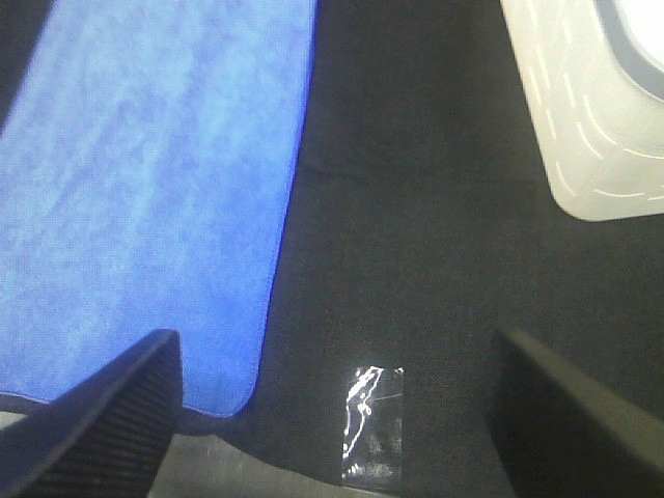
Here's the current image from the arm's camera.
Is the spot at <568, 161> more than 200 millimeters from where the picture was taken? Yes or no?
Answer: yes
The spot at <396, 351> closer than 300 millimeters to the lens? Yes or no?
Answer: no
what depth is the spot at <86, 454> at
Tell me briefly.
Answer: Depth: 76 millimeters.
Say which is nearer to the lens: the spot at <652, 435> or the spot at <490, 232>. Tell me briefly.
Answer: Should be the spot at <652, 435>.
